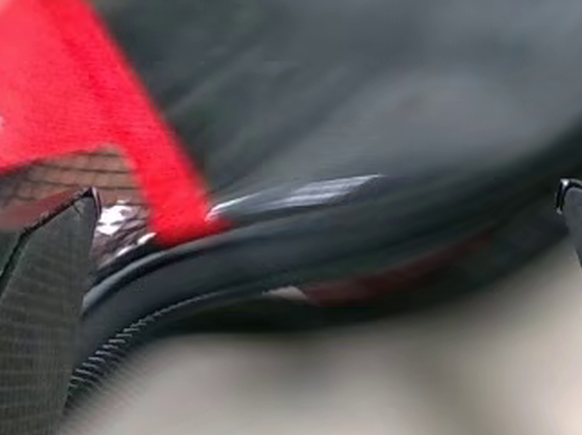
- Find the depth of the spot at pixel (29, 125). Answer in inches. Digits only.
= 6
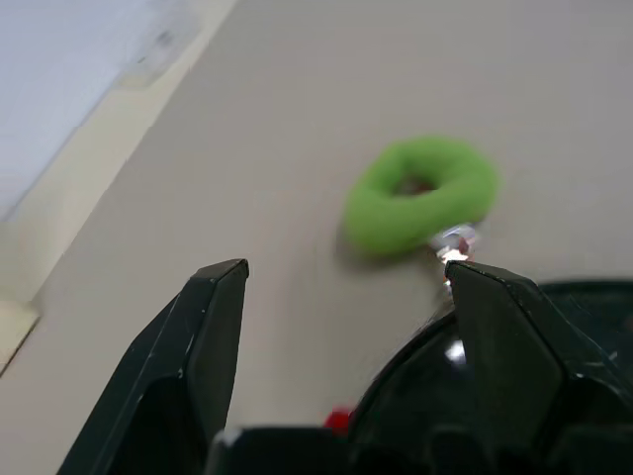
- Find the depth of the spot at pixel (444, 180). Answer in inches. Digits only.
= 7
